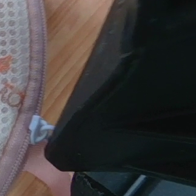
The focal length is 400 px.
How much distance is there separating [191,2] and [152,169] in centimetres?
7.0

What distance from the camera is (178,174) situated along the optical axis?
0.122m

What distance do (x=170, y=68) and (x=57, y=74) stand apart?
10.5 cm

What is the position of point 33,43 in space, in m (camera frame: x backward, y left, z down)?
(-0.150, 0.025, -0.020)

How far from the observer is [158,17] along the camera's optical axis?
6.8 centimetres

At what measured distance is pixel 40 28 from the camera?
15.3cm

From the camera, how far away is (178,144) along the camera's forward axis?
11.7 centimetres

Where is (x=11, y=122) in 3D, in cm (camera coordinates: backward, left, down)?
(-14.5, 3.2, 0.9)

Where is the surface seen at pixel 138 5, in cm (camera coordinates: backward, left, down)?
(-6.7, -0.6, -1.4)

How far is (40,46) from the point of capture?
152 millimetres

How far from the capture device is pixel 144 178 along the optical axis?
19.6 centimetres

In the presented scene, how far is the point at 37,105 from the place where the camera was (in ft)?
0.489

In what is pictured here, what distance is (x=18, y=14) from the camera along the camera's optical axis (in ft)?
0.492

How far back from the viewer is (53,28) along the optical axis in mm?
192
